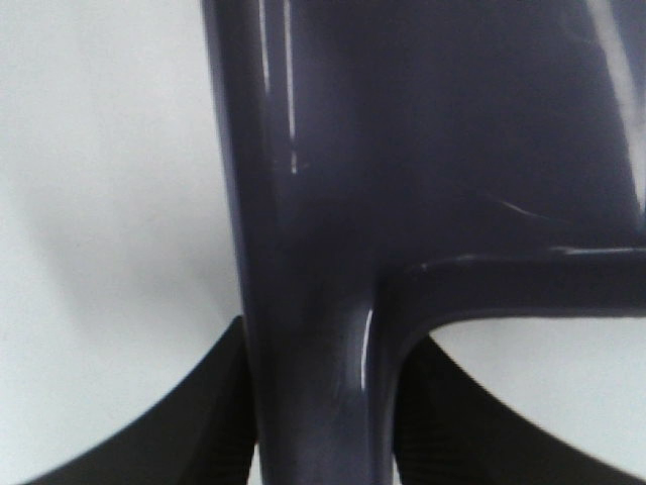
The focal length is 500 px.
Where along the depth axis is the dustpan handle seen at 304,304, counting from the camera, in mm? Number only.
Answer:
128
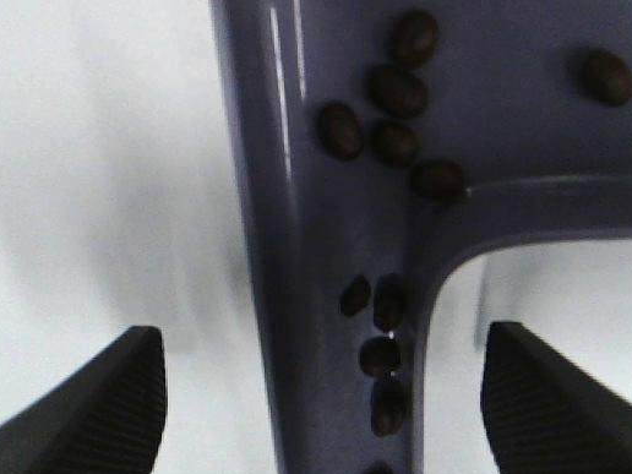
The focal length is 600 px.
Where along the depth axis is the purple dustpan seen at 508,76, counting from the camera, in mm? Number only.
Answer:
116
